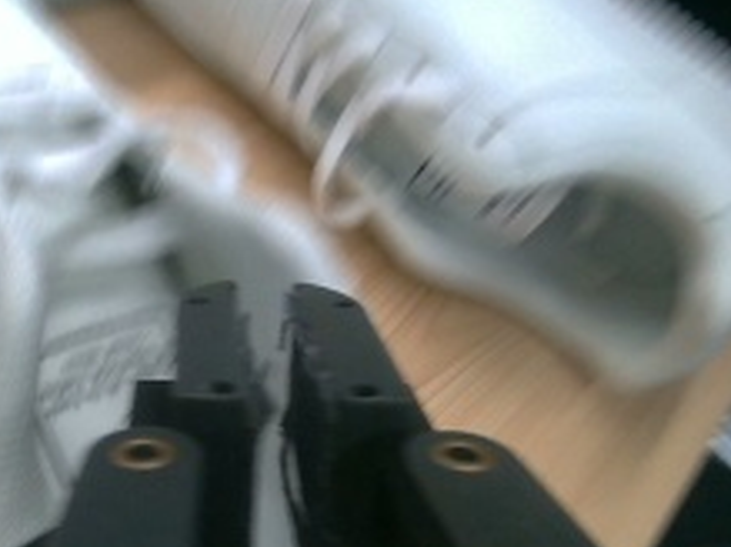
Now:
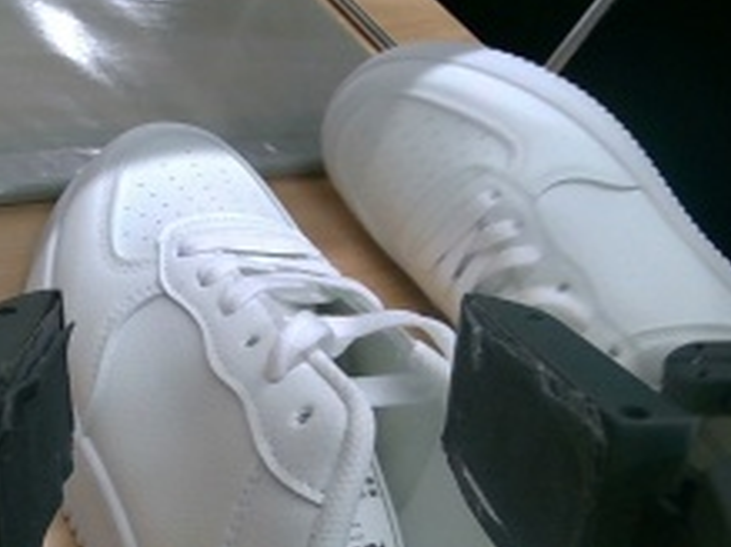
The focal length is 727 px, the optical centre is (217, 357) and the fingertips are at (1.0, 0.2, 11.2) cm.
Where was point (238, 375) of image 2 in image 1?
out of view
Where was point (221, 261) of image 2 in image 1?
out of view
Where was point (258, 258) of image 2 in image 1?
out of view
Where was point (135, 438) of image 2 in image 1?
out of view
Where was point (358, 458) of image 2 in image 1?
[8, 341]
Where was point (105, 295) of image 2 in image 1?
out of view
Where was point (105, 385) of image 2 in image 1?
out of view
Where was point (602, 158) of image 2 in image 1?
out of view
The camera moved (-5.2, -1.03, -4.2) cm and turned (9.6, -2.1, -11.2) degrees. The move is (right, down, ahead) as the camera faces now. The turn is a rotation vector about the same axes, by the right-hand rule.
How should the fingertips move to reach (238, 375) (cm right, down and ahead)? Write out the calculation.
In image 1: out of view, so can't triangulate
Depth by eye ≈ 17.1 cm
Right of the camera = (x − centre x) × depth / focal length = (238 − 217) × 17.1 / 727 = 0.5 cm
Down from the camera = (y − centre y) × depth / focal length = (375 − 357) × 17.1 / 727 = 0.4 cm
From the fingertips = (right, down, depth) − fingertips = (0.5, 0.4, 17.1) − (1.0, 0.2, 11.2) = (-0.5, 0.2, 5.9) cm
Is that point where the fingertips would close? no
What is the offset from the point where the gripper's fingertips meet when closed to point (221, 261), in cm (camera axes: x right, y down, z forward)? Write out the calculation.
In image 1: out of view, so can't triangulate
Depth by eye ≈ 20.6 cm
Right of the camera = (x − centre x) × depth / focal length = (221 − 217) × 20.6 / 727 = 0.1 cm
Down from the camera = (y − centre y) × depth / focal length = (261 − 357) × 20.6 / 727 = -2.7 cm
From the fingertips = (right, down, depth) − fingertips = (0.1, -2.7, 20.6) − (1.0, 0.2, 11.2) = (-0.9, -2.9, 9.4) cm
Is that point where the fingertips would close? no
